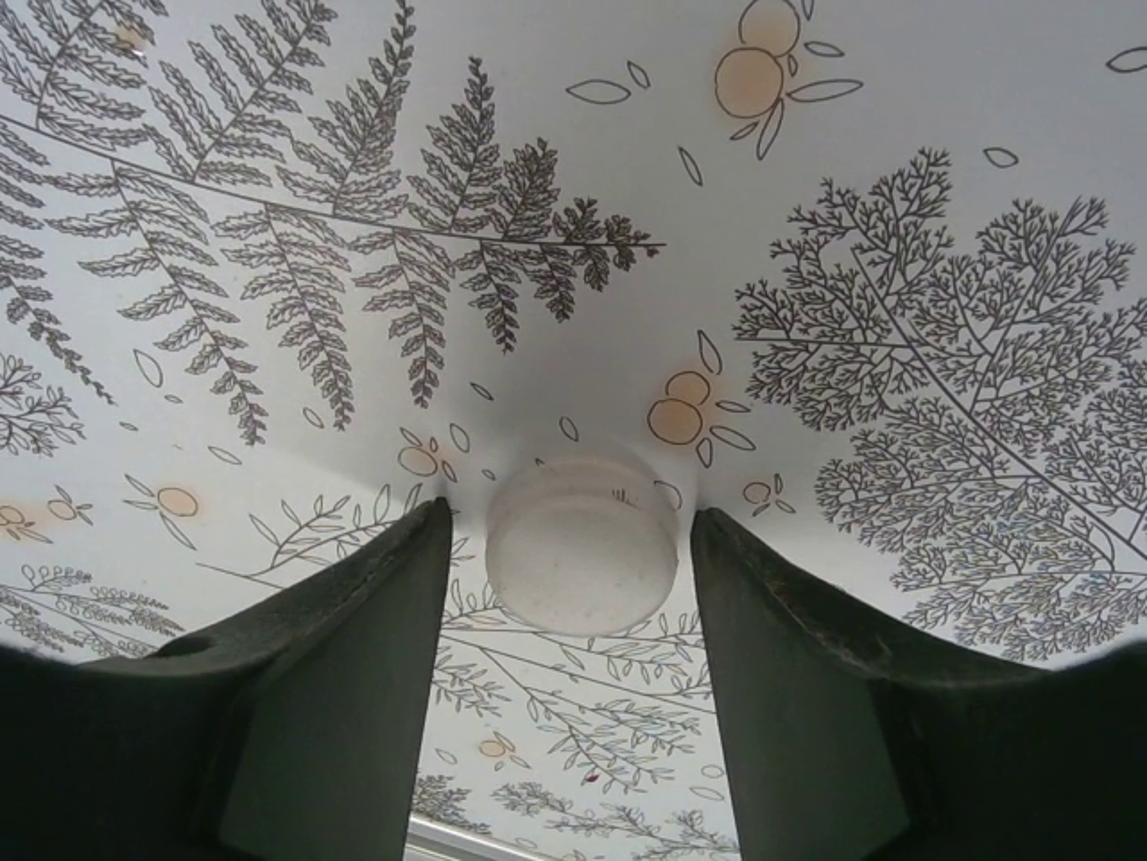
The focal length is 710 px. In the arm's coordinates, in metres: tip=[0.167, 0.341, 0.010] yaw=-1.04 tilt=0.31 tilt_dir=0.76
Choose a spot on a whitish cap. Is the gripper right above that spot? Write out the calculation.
Whitish cap: pixel (585, 546)
Spot straight below the gripper: (568, 518)
Error right in the image ≈ 0.004 m
Error up in the image ≈ 0.002 m
Image right, in the arm's axes = (cos(yaw), sin(yaw)) = (cos(-1.04), sin(-1.04)) = (0.506, -0.862)
Image up, in the arm's axes = (-sin(yaw), cos(yaw)) = (0.862, 0.506)
Move = error right · image right + error up · image up = 0.004 · (0.506, -0.862) + 0.002 · (0.862, 0.506) = (0.004, -0.002) m
Target = tip + move = (0.167, 0.341) + (0.004, -0.002) = (0.171, 0.339) m
Distance to move = √(0.004² + (-0.002)²) = 0.004 m
Lined up (within 0.02 m)? 0.004 < 0.02, so yes
